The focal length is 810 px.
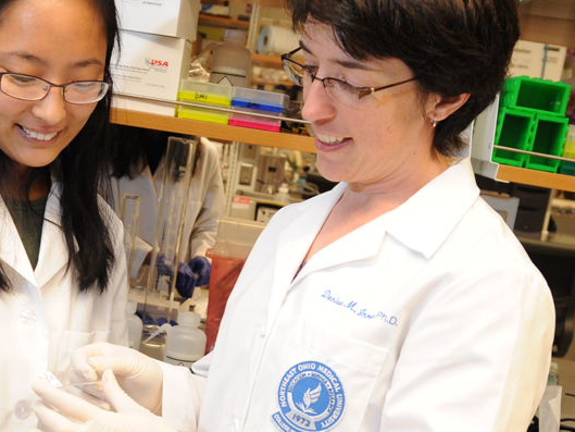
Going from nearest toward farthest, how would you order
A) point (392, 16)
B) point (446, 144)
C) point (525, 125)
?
point (392, 16) < point (446, 144) < point (525, 125)

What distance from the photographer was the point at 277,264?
1.13m

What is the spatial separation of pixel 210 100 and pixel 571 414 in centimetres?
112

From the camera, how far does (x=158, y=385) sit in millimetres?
1256

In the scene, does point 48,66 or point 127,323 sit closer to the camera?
point 48,66

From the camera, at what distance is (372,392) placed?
0.98 metres

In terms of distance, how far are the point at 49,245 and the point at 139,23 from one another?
521 millimetres

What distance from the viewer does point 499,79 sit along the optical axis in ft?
3.35

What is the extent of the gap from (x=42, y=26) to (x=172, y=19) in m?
0.48

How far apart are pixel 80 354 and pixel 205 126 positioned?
56 cm

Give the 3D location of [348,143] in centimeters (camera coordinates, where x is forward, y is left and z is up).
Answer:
(103, -7, 9)

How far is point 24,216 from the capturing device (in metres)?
1.29

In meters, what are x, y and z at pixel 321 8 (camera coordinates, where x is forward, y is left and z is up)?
(0.97, -0.04, 0.24)

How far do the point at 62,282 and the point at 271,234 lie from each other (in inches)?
13.4

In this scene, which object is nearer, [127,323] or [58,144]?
[58,144]

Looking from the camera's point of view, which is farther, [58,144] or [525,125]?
[525,125]

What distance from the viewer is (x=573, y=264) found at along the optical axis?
136 inches

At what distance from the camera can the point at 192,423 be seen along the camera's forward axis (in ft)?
4.08

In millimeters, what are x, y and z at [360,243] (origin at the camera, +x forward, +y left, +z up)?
(1047, -89, -34)

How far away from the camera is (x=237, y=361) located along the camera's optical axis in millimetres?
1114

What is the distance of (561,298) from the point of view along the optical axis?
3017 mm

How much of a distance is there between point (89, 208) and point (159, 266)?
19.0 inches

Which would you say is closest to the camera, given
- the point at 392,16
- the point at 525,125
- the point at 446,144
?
the point at 392,16
